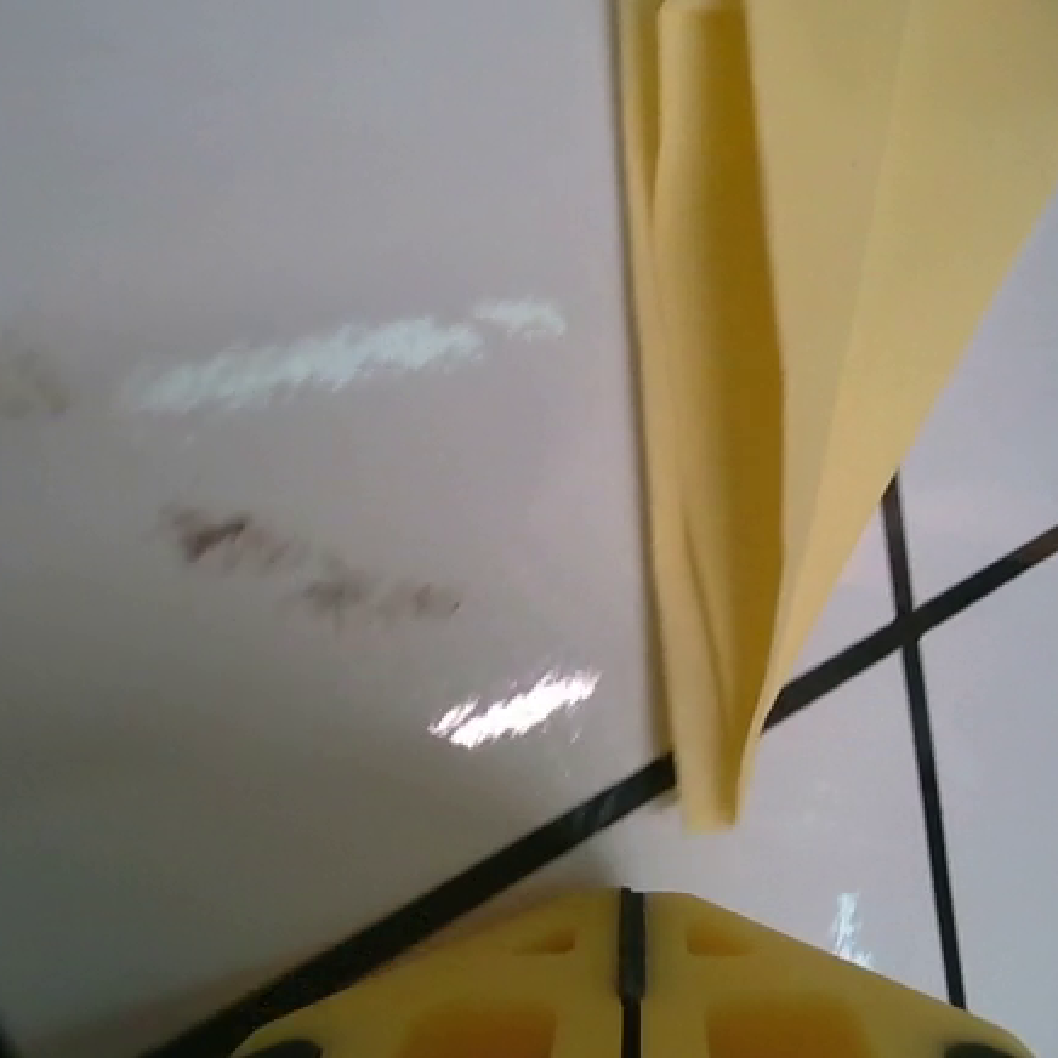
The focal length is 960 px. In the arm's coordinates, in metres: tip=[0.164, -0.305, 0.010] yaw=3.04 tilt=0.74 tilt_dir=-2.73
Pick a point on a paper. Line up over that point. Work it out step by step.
Paper: pixel (818, 316)
Going straight down, the gripper lands at: (613, 925)
Gap right in the image ≈ 0.025 m
Gap up in the image ≈ 0.062 m
Image right, in the arm's axes = (cos(yaw), sin(yaw)) = (cos(3.04), sin(3.04)) = (-0.995, 0.101)
Image up, in the arm's axes = (-sin(yaw), cos(yaw)) = (-0.101, -0.995)
Move = gap right · image right + gap up · image up = 0.025 · (-0.995, 0.101) + 0.062 · (-0.101, -0.995) = (-0.031, -0.059) m
Target = tip + move = (0.164, -0.305) + (-0.031, -0.059) = (0.133, -0.364) m
Length of the move = √((-0.031)² + (-0.059)²) = 0.067 m
Lined up to begin with (within 0.02 m)? 0.067 ≥ 0.02, so no
